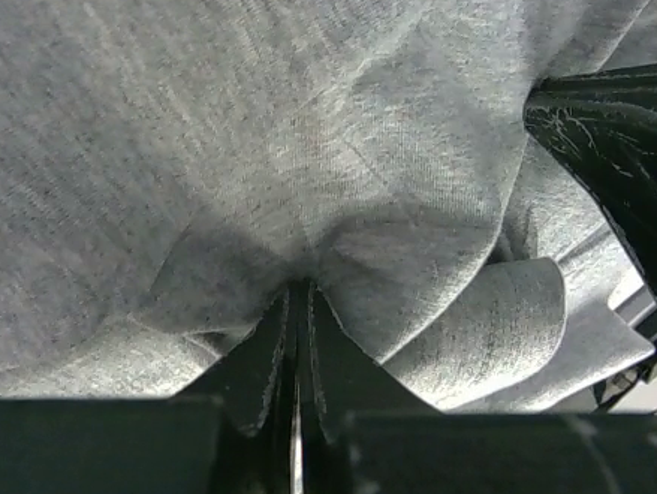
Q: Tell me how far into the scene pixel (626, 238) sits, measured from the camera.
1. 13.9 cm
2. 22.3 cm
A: 1.
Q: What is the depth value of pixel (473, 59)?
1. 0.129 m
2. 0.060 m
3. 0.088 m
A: 1.
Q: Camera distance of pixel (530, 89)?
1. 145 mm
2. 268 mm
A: 1.
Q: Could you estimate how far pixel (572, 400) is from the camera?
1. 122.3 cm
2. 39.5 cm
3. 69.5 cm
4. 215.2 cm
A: 2.
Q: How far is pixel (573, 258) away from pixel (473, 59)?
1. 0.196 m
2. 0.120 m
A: 2.
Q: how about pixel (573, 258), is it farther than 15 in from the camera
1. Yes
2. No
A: 2.
